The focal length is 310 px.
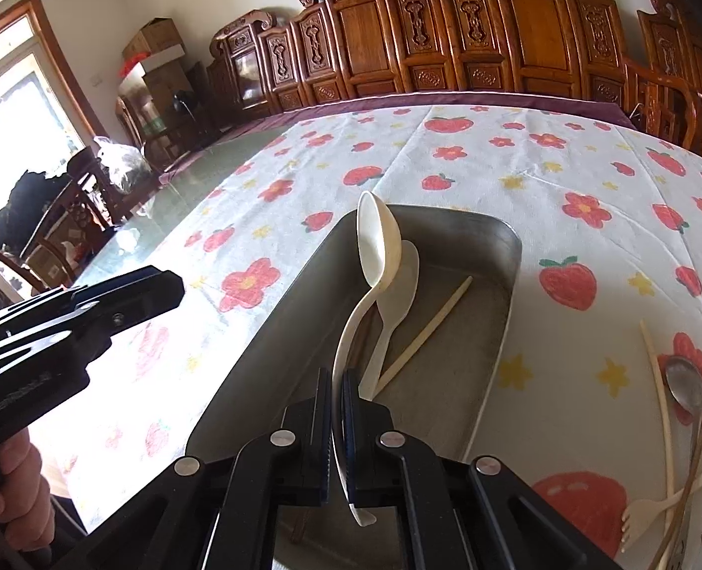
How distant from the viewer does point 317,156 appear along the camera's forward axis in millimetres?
462

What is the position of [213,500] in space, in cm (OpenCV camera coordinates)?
(-3.4, 5.4, 5.8)

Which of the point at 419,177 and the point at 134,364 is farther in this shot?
the point at 419,177

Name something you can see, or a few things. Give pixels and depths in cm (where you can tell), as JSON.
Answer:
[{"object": "cream plastic spoon", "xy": [376, 236], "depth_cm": 15.6}, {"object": "metal spoon", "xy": [686, 383]}, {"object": "metal tray", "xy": [498, 316], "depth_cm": 18.6}, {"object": "cream fork", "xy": [647, 510]}, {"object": "pale chopstick", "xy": [426, 330], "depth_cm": 19.5}]

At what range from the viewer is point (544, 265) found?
0.203 metres

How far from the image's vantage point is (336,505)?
13.5 cm

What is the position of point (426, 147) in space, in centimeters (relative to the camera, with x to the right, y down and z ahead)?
(10.5, -19.0, 38.5)

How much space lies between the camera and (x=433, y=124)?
440 millimetres

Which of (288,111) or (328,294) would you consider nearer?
(328,294)

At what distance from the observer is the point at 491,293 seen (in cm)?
19.8

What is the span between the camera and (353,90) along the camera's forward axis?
115.9 cm

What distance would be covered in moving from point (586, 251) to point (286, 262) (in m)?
0.273

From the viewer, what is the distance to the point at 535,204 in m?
0.250

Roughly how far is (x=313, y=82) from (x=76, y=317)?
4.918 ft

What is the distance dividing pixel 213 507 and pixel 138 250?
0.555 m

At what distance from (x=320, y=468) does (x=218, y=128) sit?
1.955 m

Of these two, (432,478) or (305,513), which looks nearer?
(432,478)

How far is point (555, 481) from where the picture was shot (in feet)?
0.357
